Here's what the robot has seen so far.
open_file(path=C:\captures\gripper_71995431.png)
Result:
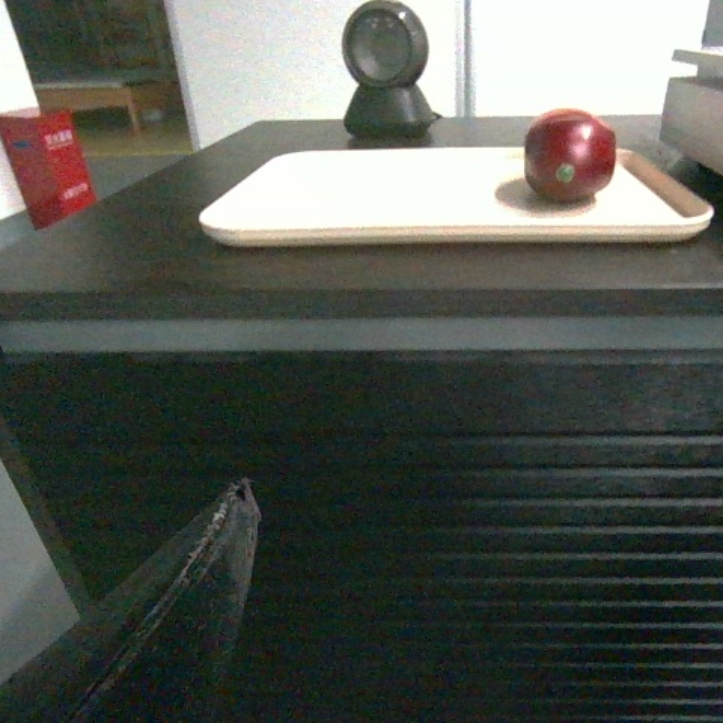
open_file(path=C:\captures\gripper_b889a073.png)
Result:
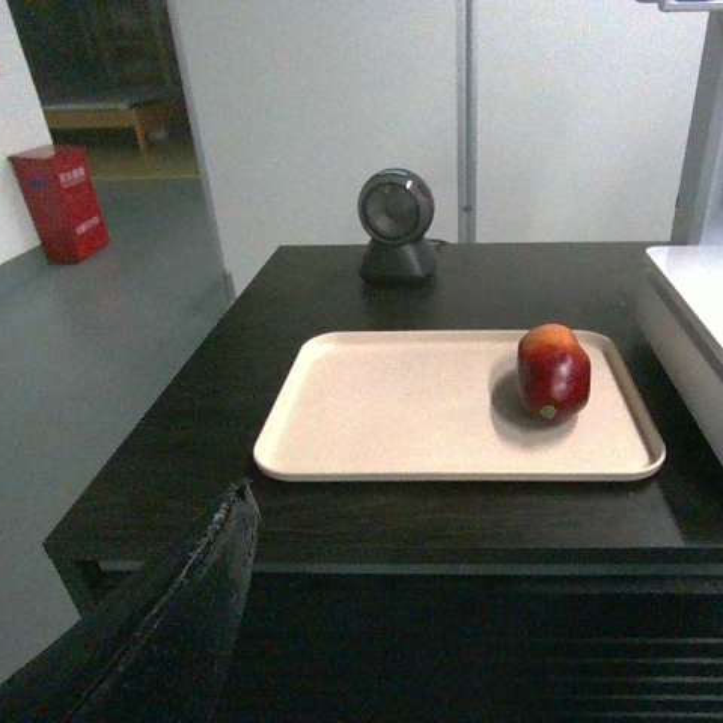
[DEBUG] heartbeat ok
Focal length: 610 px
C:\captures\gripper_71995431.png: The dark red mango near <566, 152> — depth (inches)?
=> 15.0 in
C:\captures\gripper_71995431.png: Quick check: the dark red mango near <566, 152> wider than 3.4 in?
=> No
